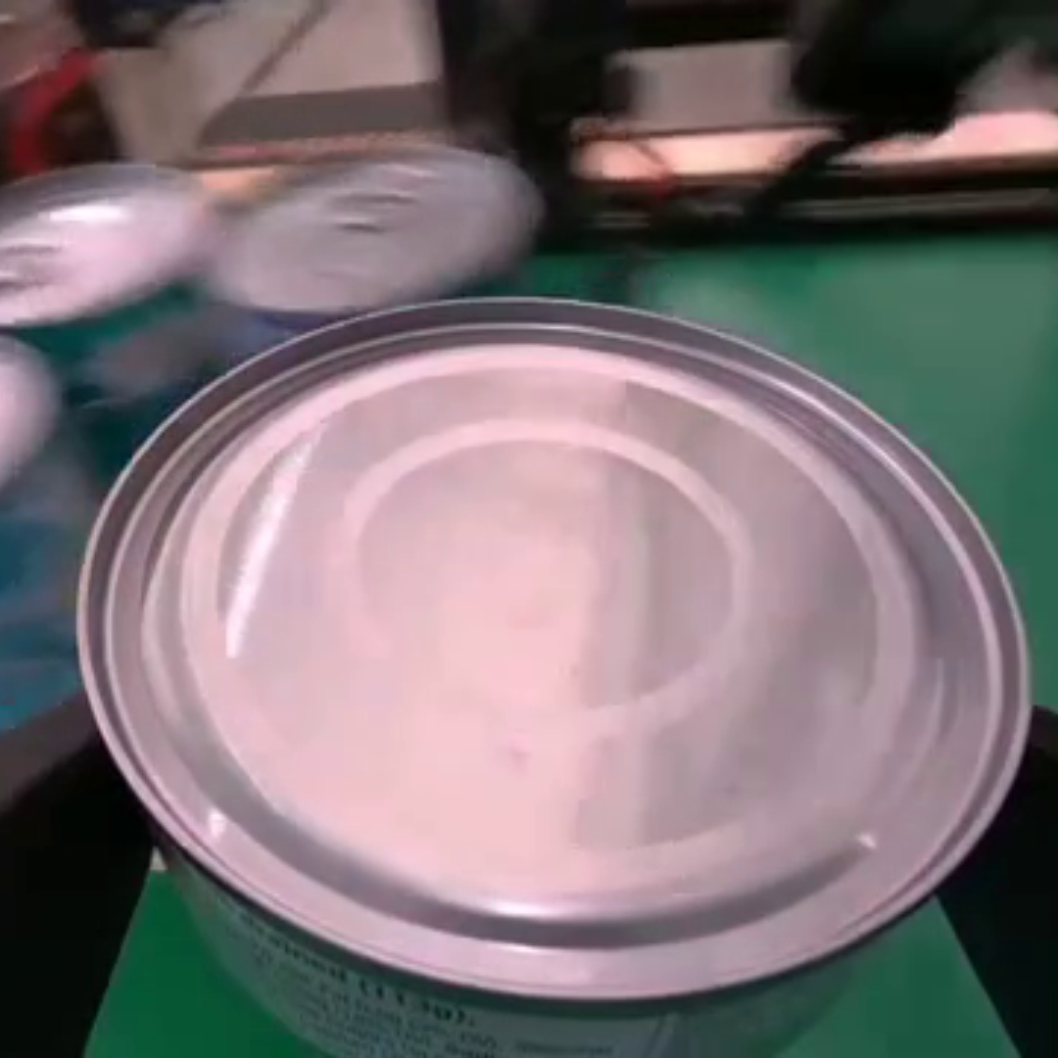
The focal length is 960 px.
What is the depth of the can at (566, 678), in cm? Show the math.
Physical span ≈ 8.2 cm
Opposite edges: (86, 678), (1024, 678)
Apparent span = 1024 - 86 = 938 px
Depth = focal length · physical span / apparent span = 960 · 8.2 / 938 = 8.4 cm
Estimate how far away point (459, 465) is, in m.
0.101
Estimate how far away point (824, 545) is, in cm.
9.3
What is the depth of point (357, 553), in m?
0.093
